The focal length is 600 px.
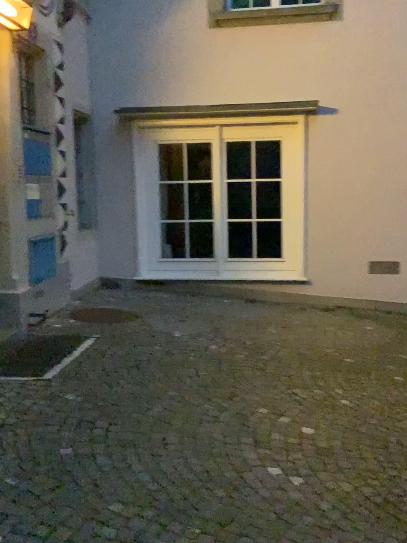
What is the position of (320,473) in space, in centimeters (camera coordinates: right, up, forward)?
(58, -100, 300)

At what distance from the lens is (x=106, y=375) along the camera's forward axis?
4.10 metres

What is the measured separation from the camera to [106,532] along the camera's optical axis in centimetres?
245

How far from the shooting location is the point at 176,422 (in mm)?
3447

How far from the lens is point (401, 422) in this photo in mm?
3657

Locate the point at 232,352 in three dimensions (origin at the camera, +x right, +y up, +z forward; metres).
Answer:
(0.24, -0.64, 4.76)

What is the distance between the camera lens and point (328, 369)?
4.50 m

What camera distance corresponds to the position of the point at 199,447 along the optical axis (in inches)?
125

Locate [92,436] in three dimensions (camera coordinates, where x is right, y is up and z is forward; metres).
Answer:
(-0.58, -0.87, 3.22)

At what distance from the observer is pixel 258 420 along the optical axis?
11.7ft

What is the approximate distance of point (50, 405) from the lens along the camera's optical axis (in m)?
3.56

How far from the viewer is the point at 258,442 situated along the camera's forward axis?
10.8 feet
